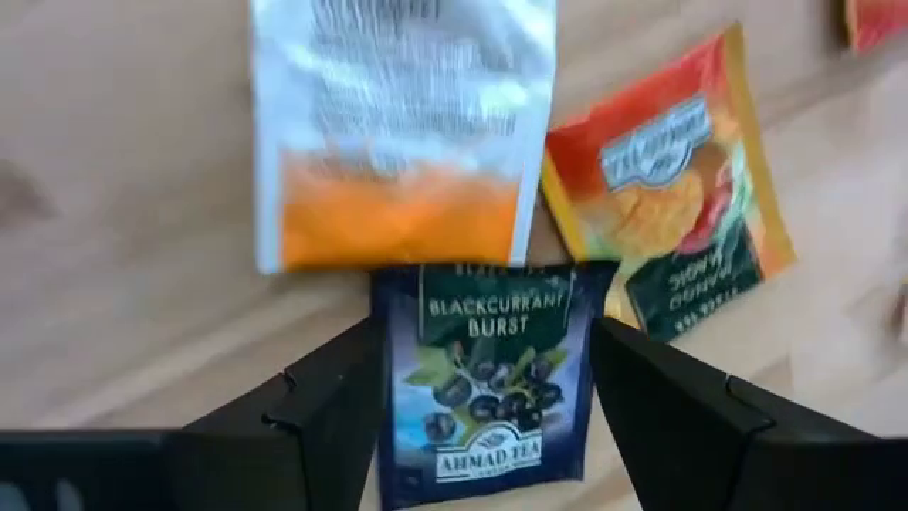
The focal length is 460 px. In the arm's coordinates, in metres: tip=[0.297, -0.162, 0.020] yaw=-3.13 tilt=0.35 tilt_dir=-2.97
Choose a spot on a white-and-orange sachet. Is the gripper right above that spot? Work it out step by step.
White-and-orange sachet: at (399, 129)
Going straight down, the gripper lands at: (481, 319)
Error right in the image ≈ -0.019 m
Error up in the image ≈ 0.047 m
Image right, in the arm's axes = (cos(yaw), sin(yaw)) = (cos(-3.13), sin(-3.13)) = (-1.000, -0.012)
Image up, in the arm's axes = (-sin(yaw), cos(yaw)) = (0.012, -1.000)
Move = error right × image right + error up × image up = -0.019 × (-1.000, -0.012) + 0.047 × (0.012, -1.000) = (0.020, -0.047) m
New position = tip + move = (0.297, -0.162) + (0.020, -0.047) = (0.317, -0.209) m
Length of the move = √(0.020² + (-0.047)²) = 0.051 m
Lined up (within 0.02 m)? 0.051 ≥ 0.02, so no
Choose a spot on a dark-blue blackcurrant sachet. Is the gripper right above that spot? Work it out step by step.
Dark-blue blackcurrant sachet: at (485, 375)
Going straight down, the gripper lands at: (481, 319)
Error right in the image ≈ 0.002 m
Error up in the image ≈ -0.017 m
Image right, in the arm's axes = (cos(yaw), sin(yaw)) = (cos(-3.13), sin(-3.13)) = (-1.000, -0.012)
Image up, in the arm's axes = (-sin(yaw), cos(yaw)) = (0.012, -1.000)
Move = error right × image right + error up × image up = 0.002 × (-1.000, -0.012) + (-0.017) × (0.012, -1.000) = (-0.002, 0.017) m
New position = tip + move = (0.297, -0.162) + (-0.002, 0.017) = (0.295, -0.145) m
Length of the move = √((-0.002)² + 0.017²) = 0.017 m
Lined up (within 0.02 m)? 0.017 < 0.02, so yes
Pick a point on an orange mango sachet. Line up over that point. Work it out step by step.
Orange mango sachet: at (667, 186)
Going straight down, the gripper lands at: (481, 319)
Error right in the image ≈ 0.052 m
Error up in the image ≈ 0.032 m
Image right, in the arm's axes = (cos(yaw), sin(yaw)) = (cos(-3.13), sin(-3.13)) = (-1.000, -0.012)
Image up, in the arm's axes = (-sin(yaw), cos(yaw)) = (0.012, -1.000)
Move = error right × image right + error up × image up = 0.052 × (-1.000, -0.012) + 0.032 × (0.012, -1.000) = (-0.052, -0.033) m
New position = tip + move = (0.297, -0.162) + (-0.052, -0.033) = (0.245, -0.195) m
Length of the move = √((-0.052)² + (-0.033)²) = 0.062 m
Lined up to begin with (within 0.02 m)? 0.062 ≥ 0.02, so no
